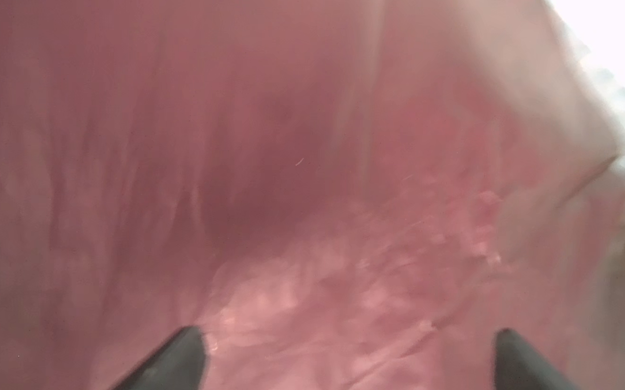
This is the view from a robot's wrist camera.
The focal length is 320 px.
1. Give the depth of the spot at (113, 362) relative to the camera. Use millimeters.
154 mm
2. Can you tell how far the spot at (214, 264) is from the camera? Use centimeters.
17.4 cm
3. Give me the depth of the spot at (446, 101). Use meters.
0.256 m
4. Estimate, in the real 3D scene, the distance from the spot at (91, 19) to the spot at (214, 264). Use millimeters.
132 mm
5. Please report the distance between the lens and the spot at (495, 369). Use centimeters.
9.2 cm
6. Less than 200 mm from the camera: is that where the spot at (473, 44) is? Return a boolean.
false
